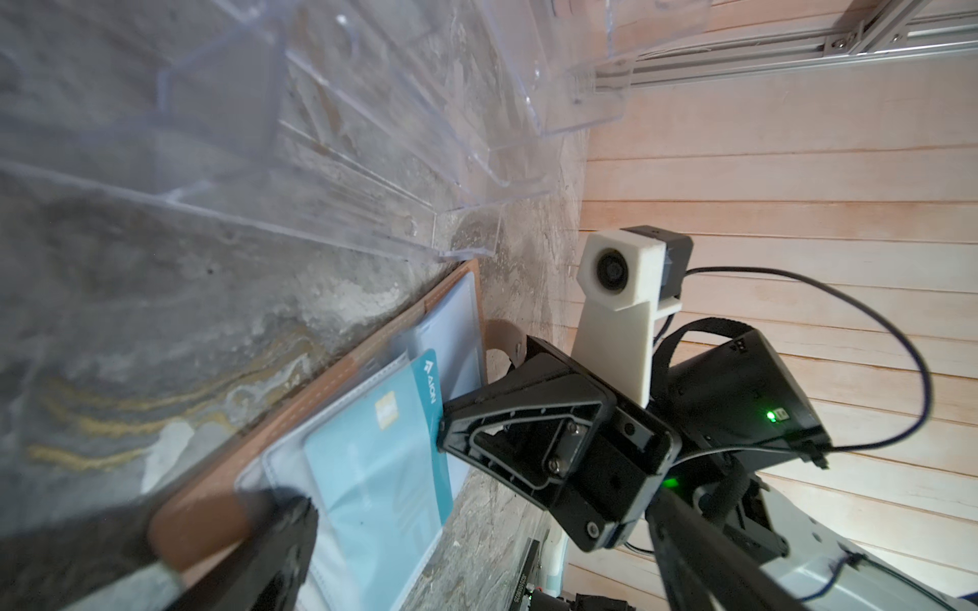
The teal credit card at (378, 465) — left of the gripper or not? (yes/no)
Yes.
Camera-to-teal credit card at (378, 465) range?
Somewhere near 12.0cm.
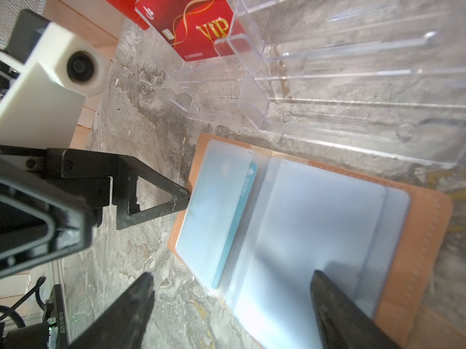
The red VIP card at (191, 23) — left of the gripper or not? (yes/no)
Yes.
Camera-to-red VIP card at (191, 23) range?
Somewhere near 13.8cm.
